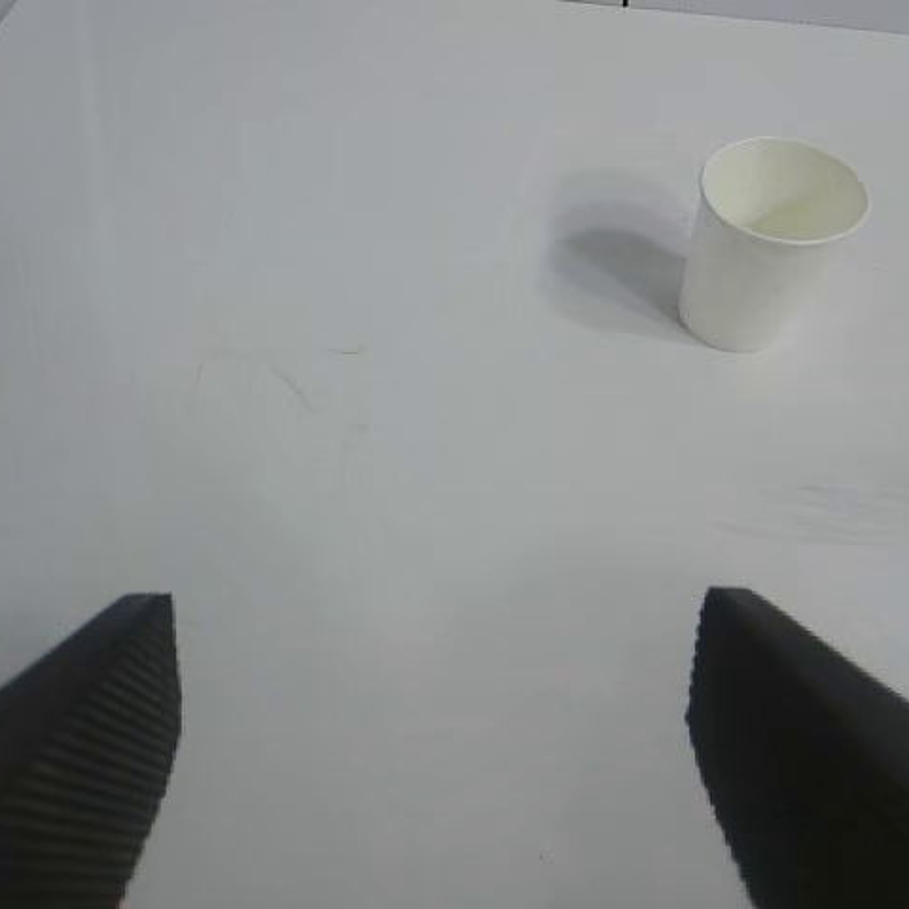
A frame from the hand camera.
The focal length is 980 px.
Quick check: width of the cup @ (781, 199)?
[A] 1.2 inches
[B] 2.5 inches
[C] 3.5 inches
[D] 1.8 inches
[B]

